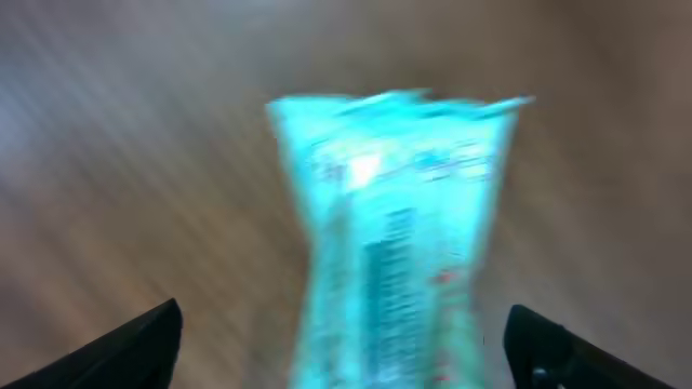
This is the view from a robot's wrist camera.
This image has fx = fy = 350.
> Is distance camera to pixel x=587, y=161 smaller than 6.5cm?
nope
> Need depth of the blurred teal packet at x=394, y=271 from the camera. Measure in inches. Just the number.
4.6
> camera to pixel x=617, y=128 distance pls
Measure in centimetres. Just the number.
15.4
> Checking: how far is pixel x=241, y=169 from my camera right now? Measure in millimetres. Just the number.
146
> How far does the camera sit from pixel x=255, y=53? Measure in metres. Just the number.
0.141
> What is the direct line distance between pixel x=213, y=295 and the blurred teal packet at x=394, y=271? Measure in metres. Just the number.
0.082
